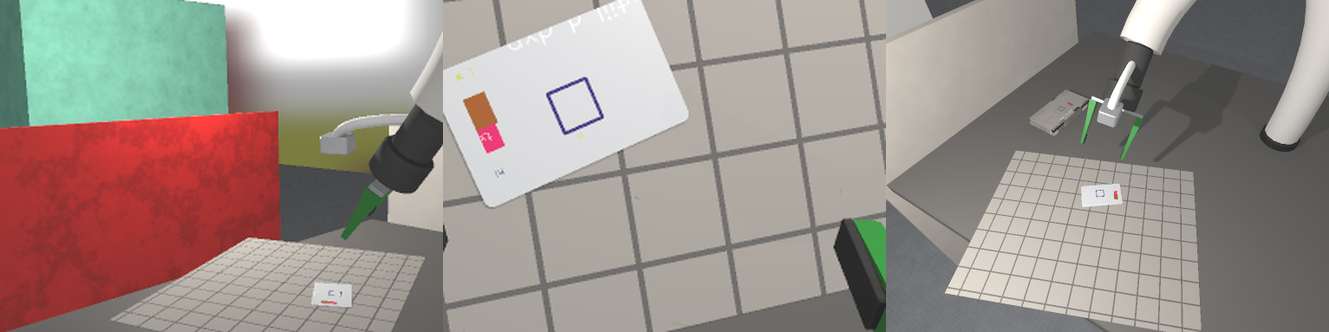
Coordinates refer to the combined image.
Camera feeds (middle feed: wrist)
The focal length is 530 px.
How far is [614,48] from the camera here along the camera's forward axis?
0.202 meters

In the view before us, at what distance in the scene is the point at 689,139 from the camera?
21.2 cm

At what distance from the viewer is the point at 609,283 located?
208 millimetres

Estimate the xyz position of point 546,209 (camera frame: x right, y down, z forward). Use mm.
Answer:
(-45, 16, 200)

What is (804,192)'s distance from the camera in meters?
0.225

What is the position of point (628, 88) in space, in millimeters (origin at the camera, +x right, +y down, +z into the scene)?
(-14, -30, 204)

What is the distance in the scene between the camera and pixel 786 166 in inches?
8.75

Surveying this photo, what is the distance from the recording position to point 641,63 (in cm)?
20.5

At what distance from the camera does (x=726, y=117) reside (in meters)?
0.215

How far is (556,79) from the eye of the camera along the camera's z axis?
19.8 centimetres

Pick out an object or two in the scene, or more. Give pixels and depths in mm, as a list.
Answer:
- card (559, 99): 198 mm
